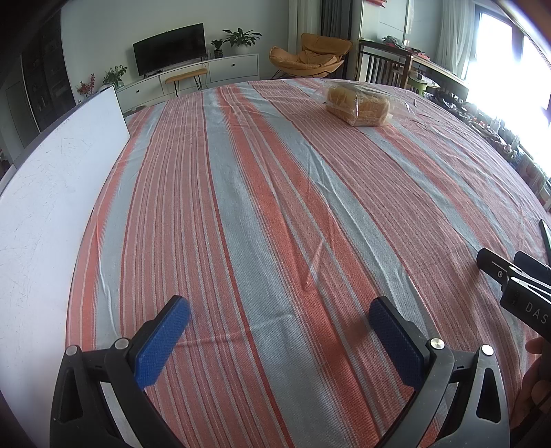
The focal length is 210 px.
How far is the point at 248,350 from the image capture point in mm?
99

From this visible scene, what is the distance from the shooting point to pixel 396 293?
0.382 ft

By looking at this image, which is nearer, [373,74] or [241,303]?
[241,303]

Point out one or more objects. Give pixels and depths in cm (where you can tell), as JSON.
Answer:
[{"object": "orange chair", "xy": [310, 57], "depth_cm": 153.7}, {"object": "clear plastic bag", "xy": [358, 105]}, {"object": "white board", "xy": [52, 193]}, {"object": "striped tablecloth", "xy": [276, 207], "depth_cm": 15.8}]

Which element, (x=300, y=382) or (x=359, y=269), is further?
(x=359, y=269)

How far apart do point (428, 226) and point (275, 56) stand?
2.093 m

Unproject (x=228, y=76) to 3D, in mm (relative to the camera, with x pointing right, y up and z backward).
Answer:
(-591, 1910, -1944)

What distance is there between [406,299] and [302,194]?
0.362 feet

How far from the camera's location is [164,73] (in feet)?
5.256

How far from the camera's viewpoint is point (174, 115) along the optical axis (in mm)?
290

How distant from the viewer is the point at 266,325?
0.107 meters

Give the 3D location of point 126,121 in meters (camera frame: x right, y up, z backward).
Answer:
(-0.322, 0.245, -0.314)

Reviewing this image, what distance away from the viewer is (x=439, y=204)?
0.166 meters

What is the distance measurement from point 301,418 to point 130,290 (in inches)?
5.09

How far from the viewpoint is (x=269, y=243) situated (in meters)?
0.138

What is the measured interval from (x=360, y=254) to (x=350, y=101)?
216 mm

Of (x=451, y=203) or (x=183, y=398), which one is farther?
(x=451, y=203)

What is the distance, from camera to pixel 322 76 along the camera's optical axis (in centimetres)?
148.2
